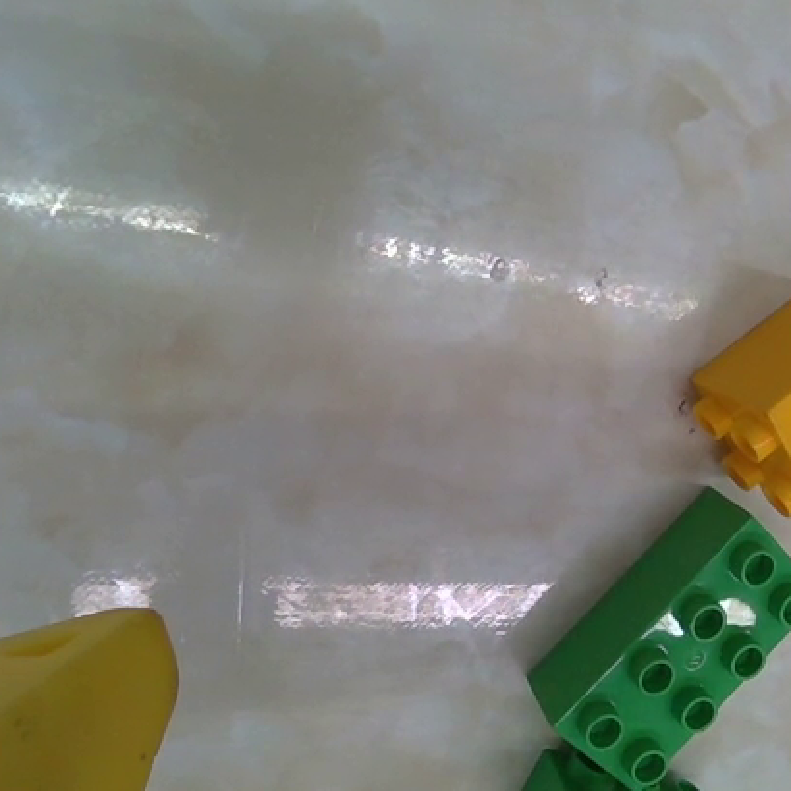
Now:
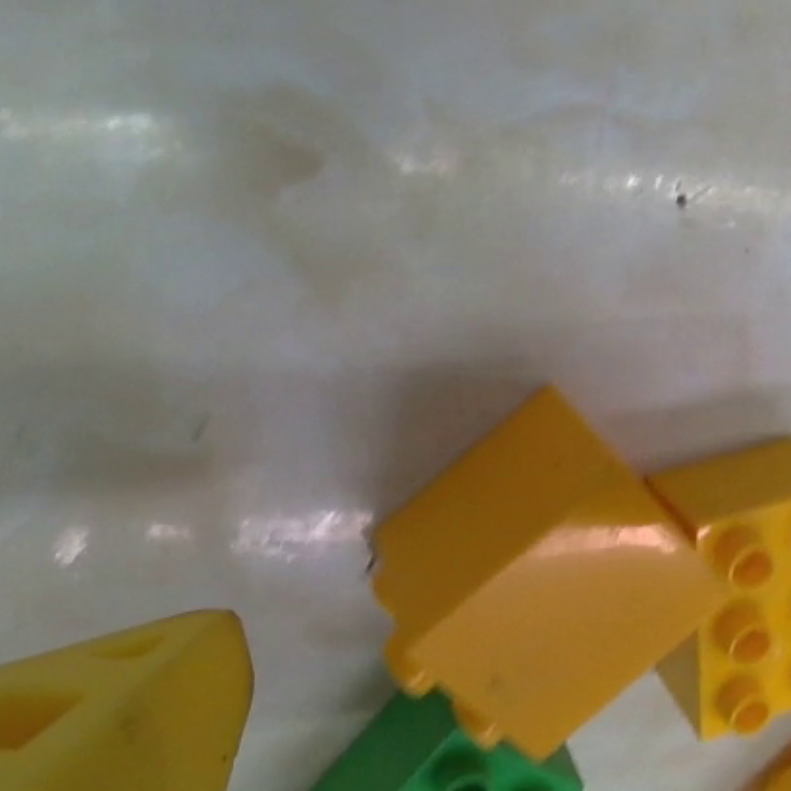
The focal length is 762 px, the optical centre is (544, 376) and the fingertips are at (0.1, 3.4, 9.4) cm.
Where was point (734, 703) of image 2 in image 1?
out of view
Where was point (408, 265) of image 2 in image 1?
[742, 186]
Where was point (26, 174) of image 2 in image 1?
[549, 91]
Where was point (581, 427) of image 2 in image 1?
out of view
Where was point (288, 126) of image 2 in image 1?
[692, 84]
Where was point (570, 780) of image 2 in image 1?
out of view
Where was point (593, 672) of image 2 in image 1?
out of view
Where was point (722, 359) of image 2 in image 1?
out of view
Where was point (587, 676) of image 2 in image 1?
out of view
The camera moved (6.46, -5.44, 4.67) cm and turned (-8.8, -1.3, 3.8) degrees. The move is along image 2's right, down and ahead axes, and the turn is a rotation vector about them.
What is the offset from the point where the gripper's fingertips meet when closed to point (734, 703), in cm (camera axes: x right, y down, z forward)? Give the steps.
In image 1: out of view, so can't triangulate
Estimated depth ≈ 13.5 cm
Right of the camera = (x − centre x) × depth / focal length = (734 − 544) × 13.5 / 762 = 3.4 cm
Down from the camera = (y − centre y) × depth / focal length = (703 − 376) × 13.5 / 762 = 5.8 cm
Offset = (right, down, depth) − fingertips = (3.4, 5.8, 13.5) − (0.1, 3.4, 9.4) = (3.3, 2.4, 4.1) cm
Would the fingertips close on that exact spot? no
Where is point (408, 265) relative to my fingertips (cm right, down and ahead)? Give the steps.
In image 1: (742, 186)
Lens distortion: small
With the camera's turn undone = (742, 186) rotated by (8.8, 1.3, -3.8) degrees = (754, 40)
Disparity in x = 754 − 408 = 346 px
Pixels from centre = 754 − 544 = 210 px
Depth = (focal length × move right − pixels from centre × move ahead) / disparity = (762 × 6.46 − 210 × 4.67) / 346 = (4922.52 − 980.7) / 346 = 3941.82 / 346 = 11.4 cm
Right of the camera = (x − centre x) × depth / focal length = (408 − 544) × 11.4 / 762 = -2.0 cm
Down from the camera = (y − centre y) × depth / focal length = (265 − 376) × 11.4 / 762 = -1.7 cm
Offset = (right, down, depth) − fingertips = (-2.0, -1.7, 11.4) − (0.1, 3.4, 9.4) = (-2.1, -5.1, 2.0) cm
Would the fingertips close on that exact spot? no
